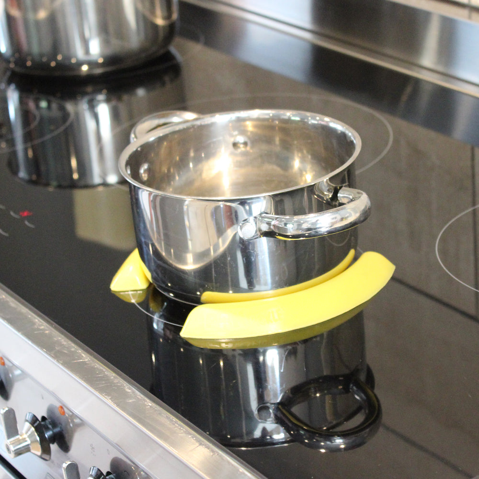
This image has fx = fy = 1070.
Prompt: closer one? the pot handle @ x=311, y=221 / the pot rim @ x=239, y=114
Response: pot handle

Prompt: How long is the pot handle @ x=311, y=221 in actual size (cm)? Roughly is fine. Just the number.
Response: 8

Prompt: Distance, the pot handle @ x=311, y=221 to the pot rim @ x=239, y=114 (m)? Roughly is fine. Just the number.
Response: 0.18

